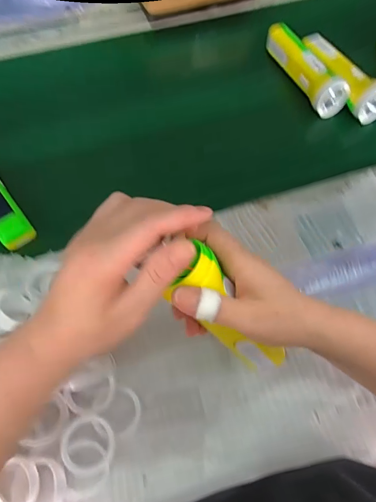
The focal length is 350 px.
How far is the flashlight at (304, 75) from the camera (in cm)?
52.3
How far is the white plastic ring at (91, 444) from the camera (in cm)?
34.4
